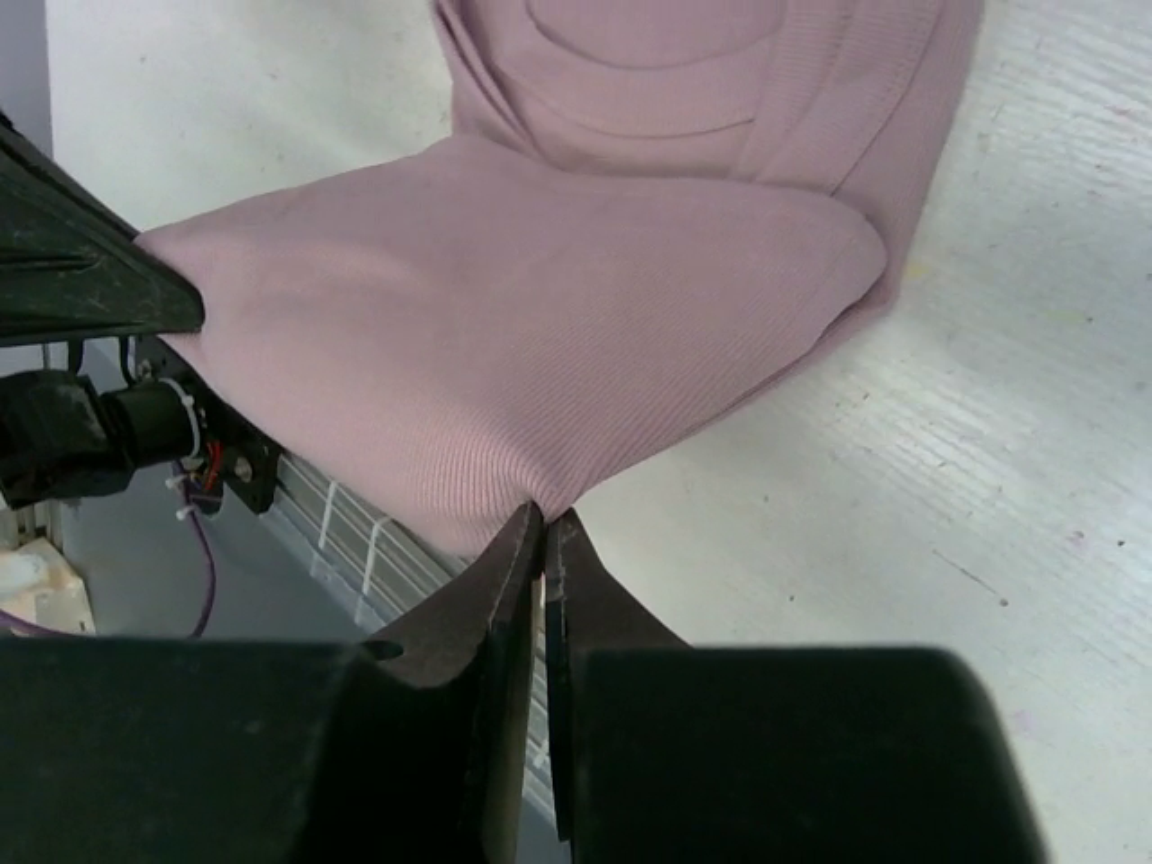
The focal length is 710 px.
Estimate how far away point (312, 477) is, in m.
0.500
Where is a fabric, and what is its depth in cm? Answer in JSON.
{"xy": [477, 328], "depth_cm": 19.3}
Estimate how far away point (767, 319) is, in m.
0.207
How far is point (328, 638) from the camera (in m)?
0.538
